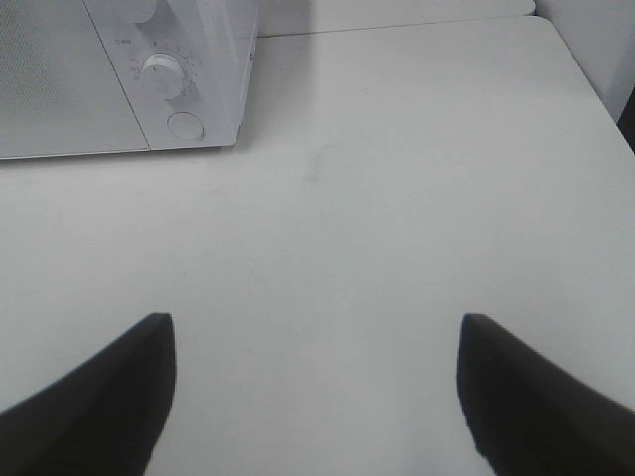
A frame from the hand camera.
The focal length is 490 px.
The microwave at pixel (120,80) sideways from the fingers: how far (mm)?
It comes to 175 mm to the left.

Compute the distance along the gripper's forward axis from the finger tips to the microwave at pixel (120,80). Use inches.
Still 15.0 in.

